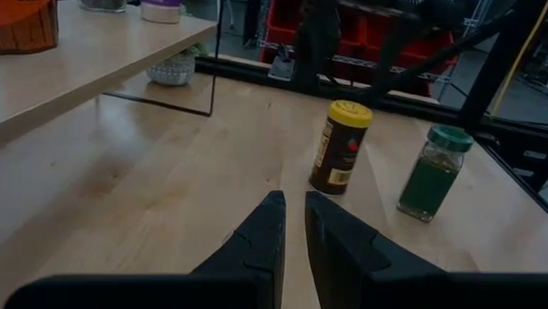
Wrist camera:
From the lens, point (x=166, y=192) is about 344 millimetres away.
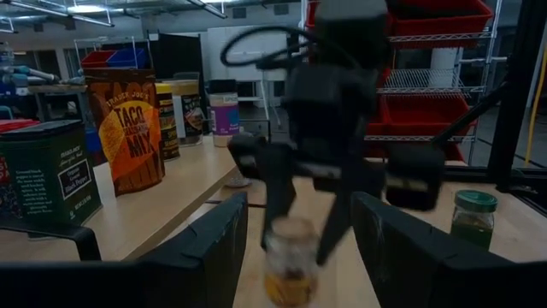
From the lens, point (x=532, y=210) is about 518 millimetres away.
